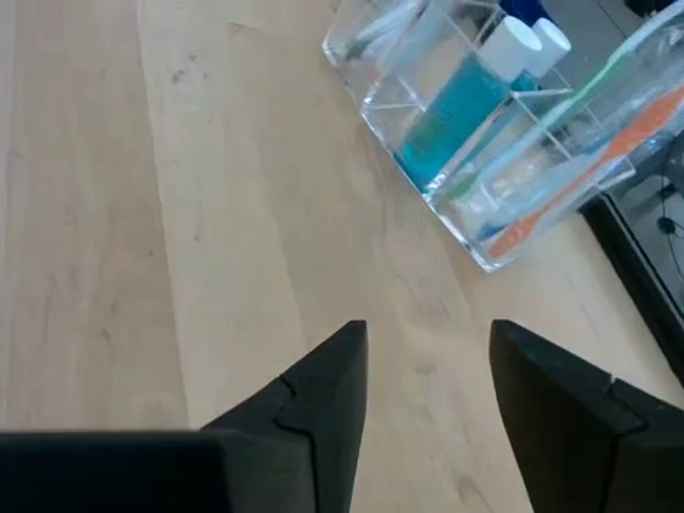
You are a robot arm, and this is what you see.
In this image, the depth of the white cap at <506, 52> is roughly twenty-one centimetres.
